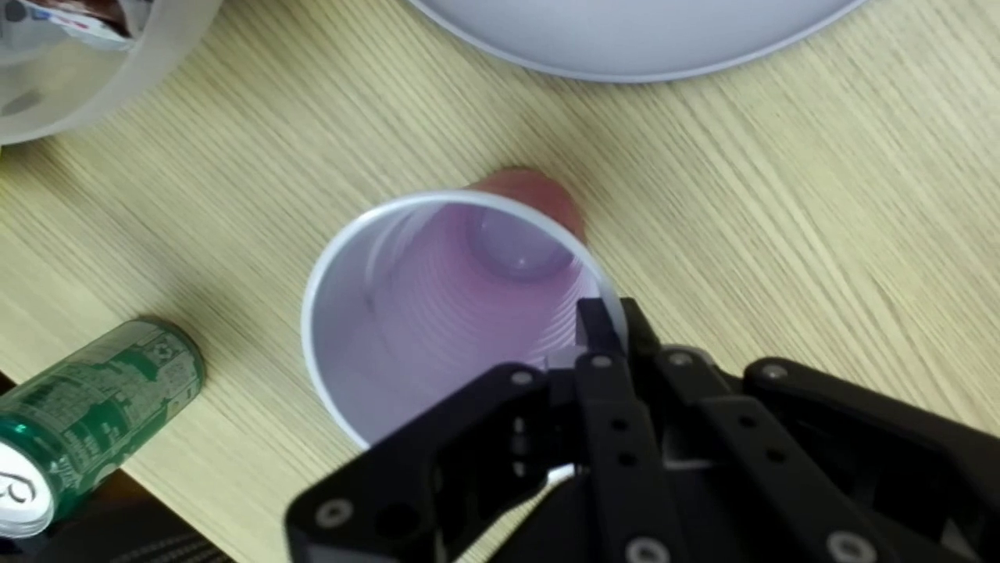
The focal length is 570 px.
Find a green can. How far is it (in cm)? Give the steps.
Location: (109, 407)
Edge pixels: (37, 374), (120, 465)
Apparent size = sqrt((120 - 37)**2 + (465 - 374)**2) = 123 px
Physical size ~ 5.4 cm
Distance = focal length * physical size / apparent size = 570 * 5.4 / 123 = 25.0 cm
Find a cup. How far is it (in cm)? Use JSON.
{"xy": [437, 313], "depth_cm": 21.8}
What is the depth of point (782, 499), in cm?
7.8
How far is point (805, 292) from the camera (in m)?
0.25
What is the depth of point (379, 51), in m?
0.25
